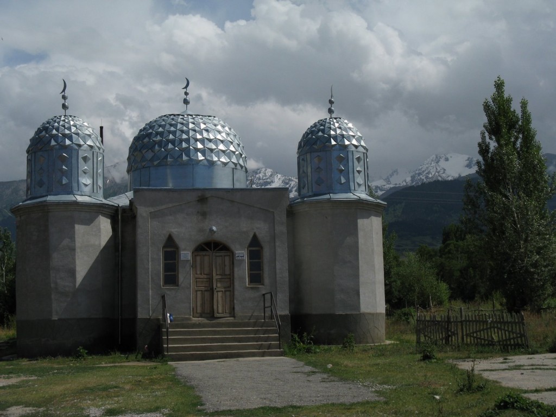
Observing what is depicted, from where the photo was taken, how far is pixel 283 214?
2323 centimetres

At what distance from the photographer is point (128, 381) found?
1473 cm

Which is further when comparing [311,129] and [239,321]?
[311,129]

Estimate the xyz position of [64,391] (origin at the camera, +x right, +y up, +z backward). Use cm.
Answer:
(-401, -344, -1355)

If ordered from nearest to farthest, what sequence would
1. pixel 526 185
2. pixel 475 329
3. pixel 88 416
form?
pixel 88 416 → pixel 475 329 → pixel 526 185

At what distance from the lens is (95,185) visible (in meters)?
24.5

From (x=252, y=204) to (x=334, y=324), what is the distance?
480 centimetres

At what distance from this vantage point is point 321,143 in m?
25.7

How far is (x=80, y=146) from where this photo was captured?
24.3 m

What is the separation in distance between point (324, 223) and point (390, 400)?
529 inches

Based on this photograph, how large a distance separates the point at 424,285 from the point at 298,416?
37967 mm

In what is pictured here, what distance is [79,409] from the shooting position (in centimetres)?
1137

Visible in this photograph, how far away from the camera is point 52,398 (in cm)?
1268

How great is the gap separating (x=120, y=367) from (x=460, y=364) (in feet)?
27.7

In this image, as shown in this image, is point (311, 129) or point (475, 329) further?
point (311, 129)

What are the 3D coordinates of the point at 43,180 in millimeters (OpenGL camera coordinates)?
(-7853, 935, -24094)

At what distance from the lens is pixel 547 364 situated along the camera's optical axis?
611 inches

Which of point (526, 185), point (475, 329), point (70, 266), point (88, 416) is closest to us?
point (88, 416)

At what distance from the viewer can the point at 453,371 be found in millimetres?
14453

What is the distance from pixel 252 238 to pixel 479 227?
12.6 m

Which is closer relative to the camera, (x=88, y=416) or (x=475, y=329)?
(x=88, y=416)

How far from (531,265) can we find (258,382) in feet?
58.4

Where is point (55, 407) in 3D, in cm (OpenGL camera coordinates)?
(-360, -322, -1166)
